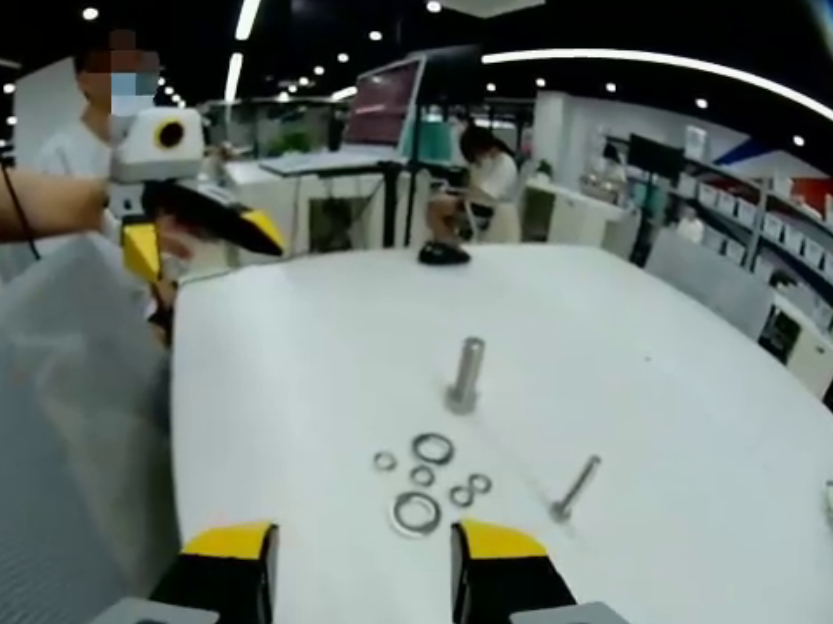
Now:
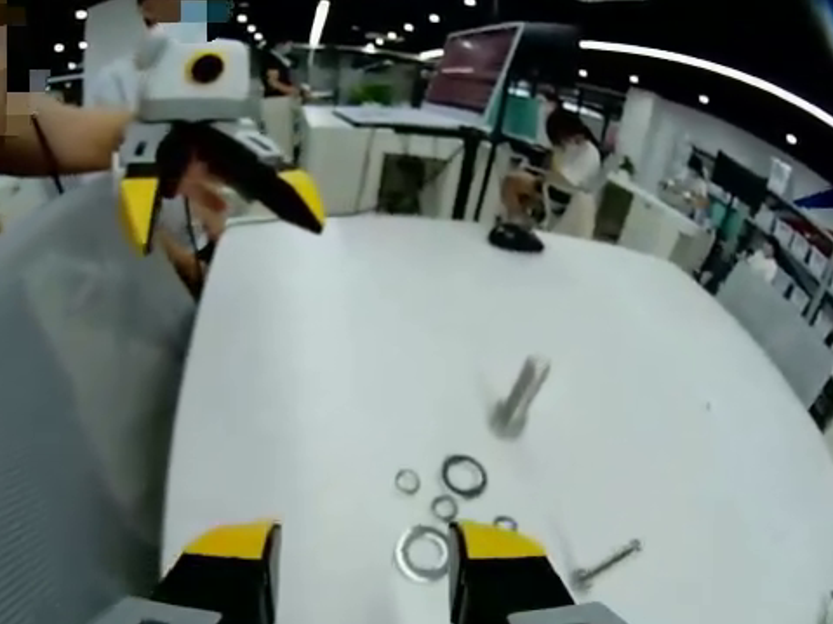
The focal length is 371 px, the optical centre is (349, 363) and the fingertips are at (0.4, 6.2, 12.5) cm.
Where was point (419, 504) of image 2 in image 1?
[399, 477]
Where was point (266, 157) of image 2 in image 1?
[227, 204]
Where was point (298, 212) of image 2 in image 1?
[262, 243]
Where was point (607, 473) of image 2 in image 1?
[560, 423]
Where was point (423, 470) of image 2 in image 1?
[396, 450]
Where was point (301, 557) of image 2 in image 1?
[298, 550]
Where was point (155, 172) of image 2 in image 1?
[147, 221]
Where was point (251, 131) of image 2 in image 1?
[208, 184]
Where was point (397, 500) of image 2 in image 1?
[379, 477]
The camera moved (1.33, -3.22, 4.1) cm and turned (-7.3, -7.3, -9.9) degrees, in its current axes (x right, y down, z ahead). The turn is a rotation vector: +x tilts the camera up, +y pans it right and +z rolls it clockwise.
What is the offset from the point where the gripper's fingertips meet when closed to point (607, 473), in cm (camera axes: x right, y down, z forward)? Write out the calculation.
Same point in image 1: (560, 423)
Lens distortion: too large to triangulate
Depth ≈ 23.8 cm
Right of the camera ≈ 20.9 cm
Down from the camera ≈ 8.9 cm
Offset = (right, down, depth) − fingertips = (20.9, 8.9, 23.8) − (0.4, 6.2, 12.5) = (20.5, 2.7, 11.3) cm
Would closing now pinch that exact spot? no
